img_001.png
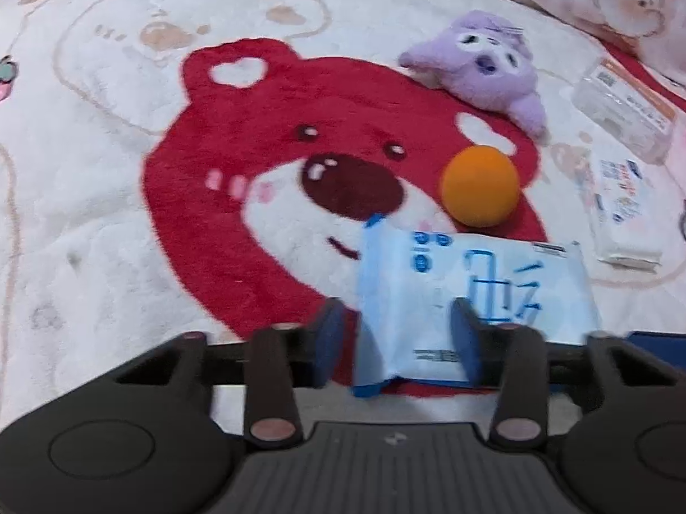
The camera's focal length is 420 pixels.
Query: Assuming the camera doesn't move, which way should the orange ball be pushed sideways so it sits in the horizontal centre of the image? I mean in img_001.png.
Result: left
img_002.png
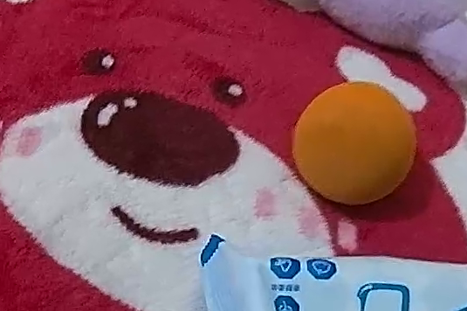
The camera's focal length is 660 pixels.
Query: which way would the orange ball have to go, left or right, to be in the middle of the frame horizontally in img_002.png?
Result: left
